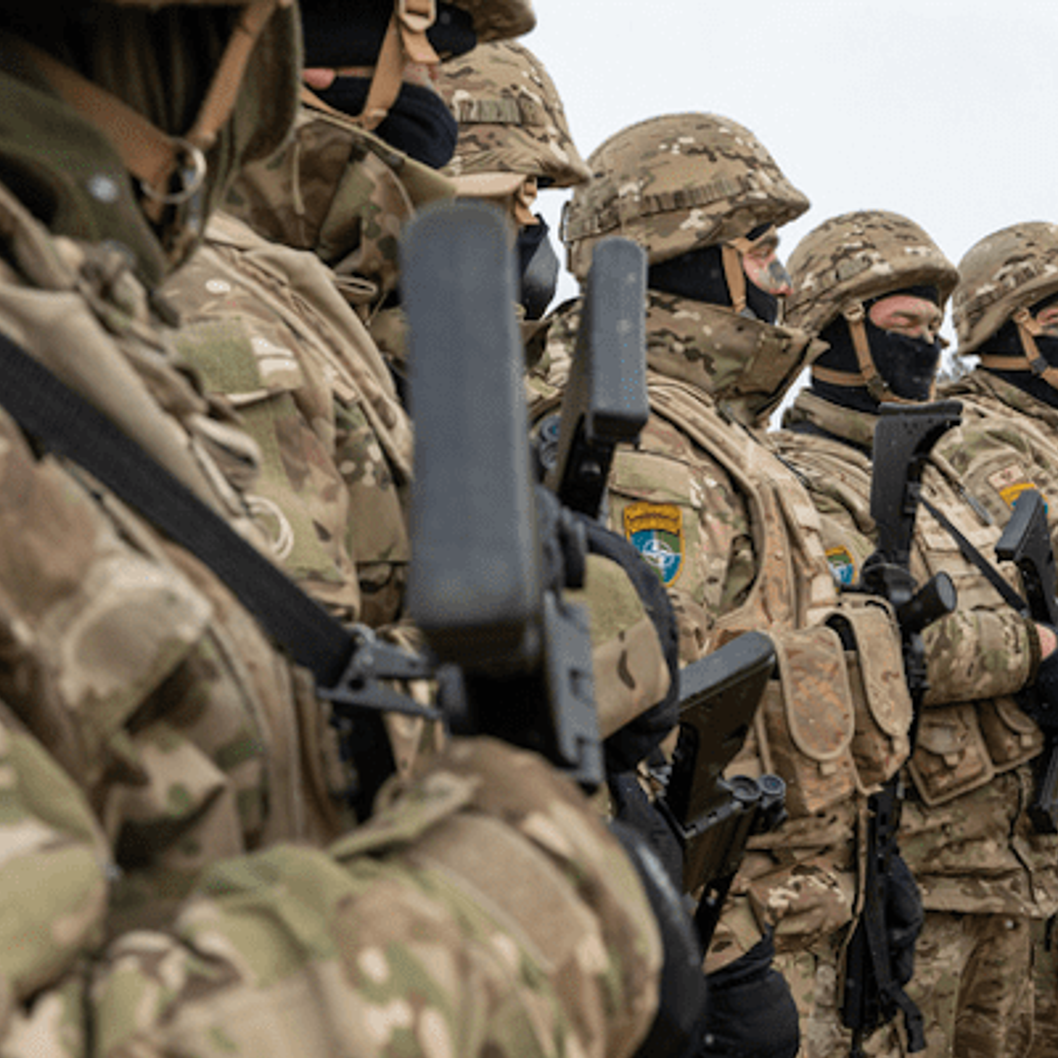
Question: Any idea how wide the rifle at (x=488, y=509) is?
(a) 0.2 ft (b) 0.4 ft
Answer: a

Question: Tell me the actual length of the beige helmet at (x=678, y=189).
(a) 0.9 ft (b) 0.5 ft
Answer: a

Question: Between the beige helmet at (x=678, y=189) and the rifle at (x=488, y=509), which is at greater depth?
(a) the beige helmet (b) the rifle
Answer: a

Question: how far away is the face mask at (x=403, y=117) from the camera in this shot
(a) 9.3 ft (b) 3.1 ft (c) 5.4 ft
Answer: c

